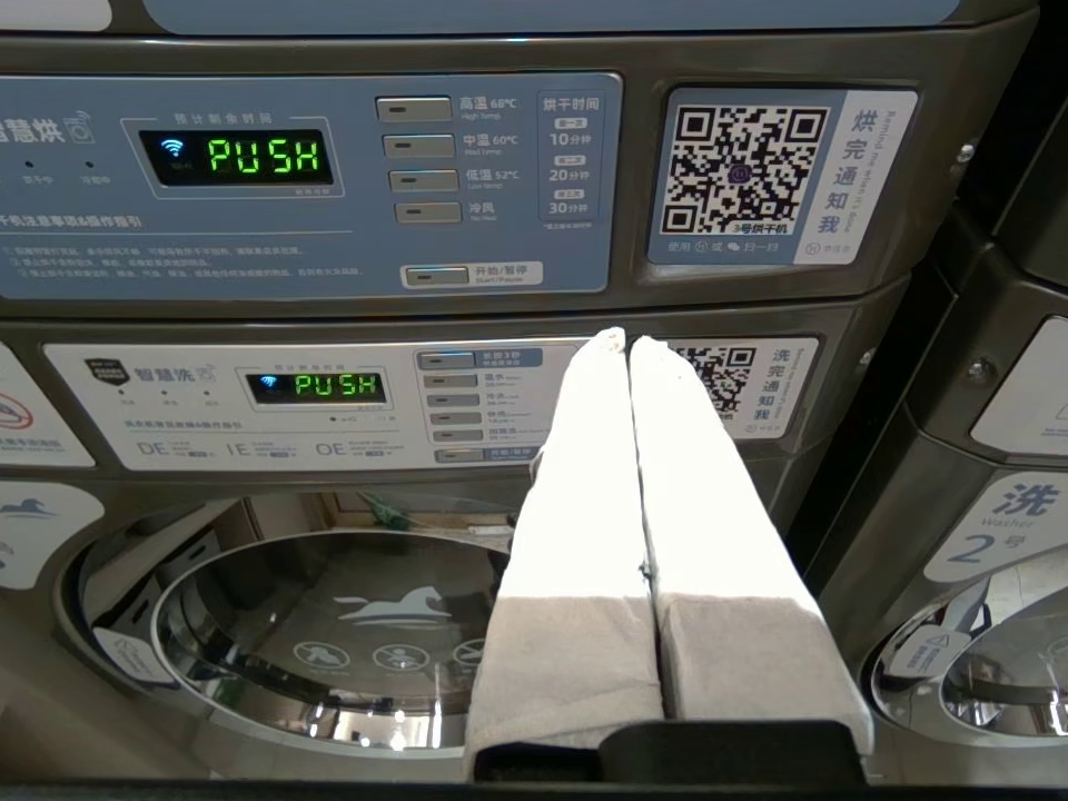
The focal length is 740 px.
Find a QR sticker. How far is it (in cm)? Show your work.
Pixel: (744, 146)
Edge pixels: (668, 170), (812, 170)
Size in pixels = 812 - 668 = 144 px
True size ~ 6.2 cm
Depth = focal length * true size / size in pixels = 740 * 6.2 / 144 = 31.9 cm
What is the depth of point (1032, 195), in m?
0.368
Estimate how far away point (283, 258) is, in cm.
31.9
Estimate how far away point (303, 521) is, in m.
0.508
